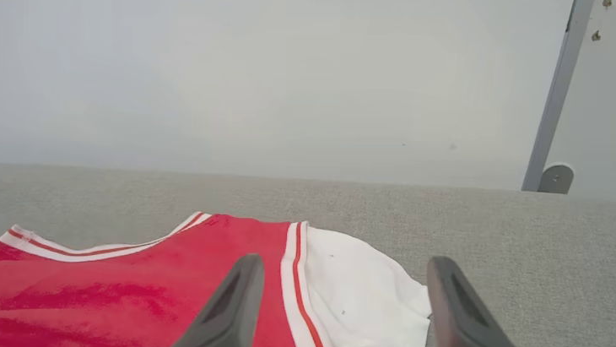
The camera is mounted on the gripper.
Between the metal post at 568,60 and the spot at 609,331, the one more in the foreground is the spot at 609,331.
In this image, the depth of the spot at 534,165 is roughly 54.1 cm.
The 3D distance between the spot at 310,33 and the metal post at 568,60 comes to 30.2 cm.
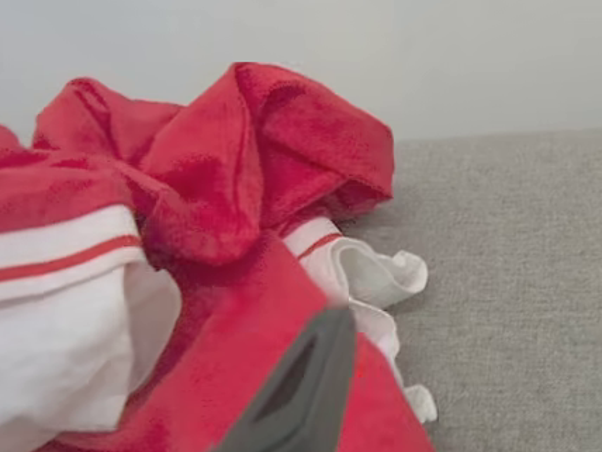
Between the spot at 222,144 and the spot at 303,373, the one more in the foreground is the spot at 303,373.
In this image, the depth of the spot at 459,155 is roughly 34.4 cm.
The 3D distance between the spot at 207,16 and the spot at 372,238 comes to 32.3 cm.
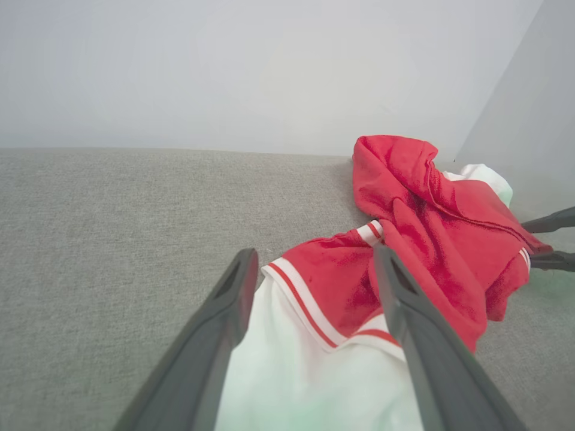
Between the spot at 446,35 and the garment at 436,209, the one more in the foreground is the garment at 436,209.
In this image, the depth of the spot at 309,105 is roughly 51.2 cm.
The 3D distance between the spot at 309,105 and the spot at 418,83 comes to 21.9 cm.
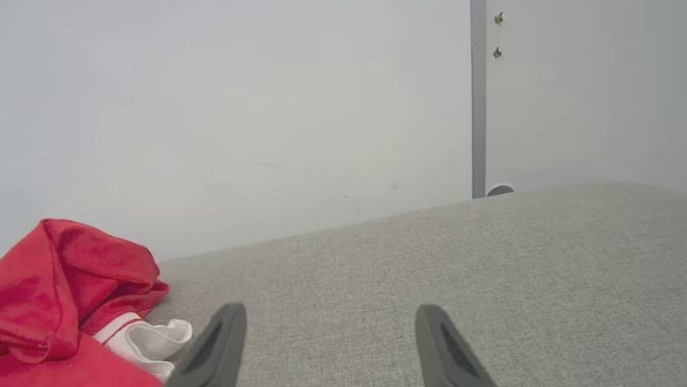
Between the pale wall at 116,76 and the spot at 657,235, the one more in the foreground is the spot at 657,235.
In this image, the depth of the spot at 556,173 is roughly 64.0 cm.
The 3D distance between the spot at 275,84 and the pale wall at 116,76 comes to 17.1 cm.
